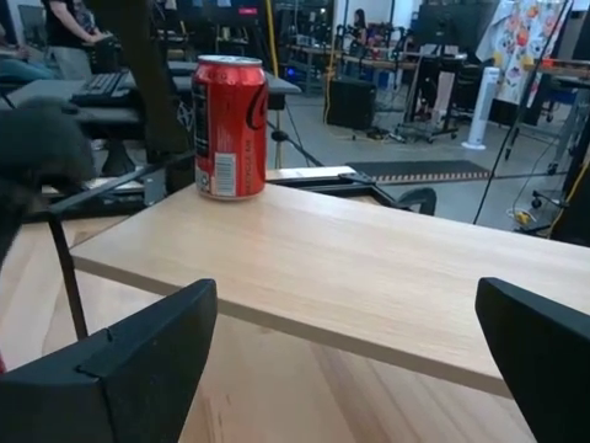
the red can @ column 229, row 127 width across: 6.3 cm
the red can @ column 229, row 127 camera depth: 34.1 cm
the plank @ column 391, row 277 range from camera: 28.6 cm
